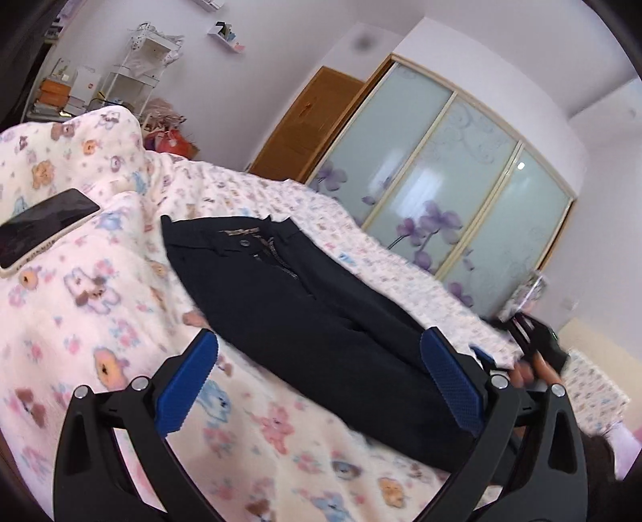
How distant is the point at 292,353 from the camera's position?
0.761ft

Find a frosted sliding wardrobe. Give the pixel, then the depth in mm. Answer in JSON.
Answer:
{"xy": [450, 189], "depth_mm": 2035}

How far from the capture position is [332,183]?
2385mm

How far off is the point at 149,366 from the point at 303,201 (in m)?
0.81

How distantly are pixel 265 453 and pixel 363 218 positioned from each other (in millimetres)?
2329

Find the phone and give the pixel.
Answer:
(40, 225)

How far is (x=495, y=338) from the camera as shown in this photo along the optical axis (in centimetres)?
102.9

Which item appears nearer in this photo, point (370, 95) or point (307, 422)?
point (307, 422)

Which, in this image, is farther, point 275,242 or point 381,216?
point 381,216

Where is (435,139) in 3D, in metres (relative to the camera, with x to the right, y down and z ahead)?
(1.124, -1.187, 1.994)

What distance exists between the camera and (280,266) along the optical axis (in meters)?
0.41

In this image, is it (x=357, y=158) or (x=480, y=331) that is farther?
(x=357, y=158)

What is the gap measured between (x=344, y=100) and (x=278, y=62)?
3.125ft

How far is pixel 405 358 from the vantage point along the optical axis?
1.203 feet

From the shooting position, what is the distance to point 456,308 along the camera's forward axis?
1.12m

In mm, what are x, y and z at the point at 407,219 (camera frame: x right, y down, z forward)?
(829, -401, 2208)

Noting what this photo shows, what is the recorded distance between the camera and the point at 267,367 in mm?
206

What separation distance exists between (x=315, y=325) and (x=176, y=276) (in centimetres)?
17.2

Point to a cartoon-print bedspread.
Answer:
[100, 305]

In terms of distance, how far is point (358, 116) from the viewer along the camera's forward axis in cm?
218.9
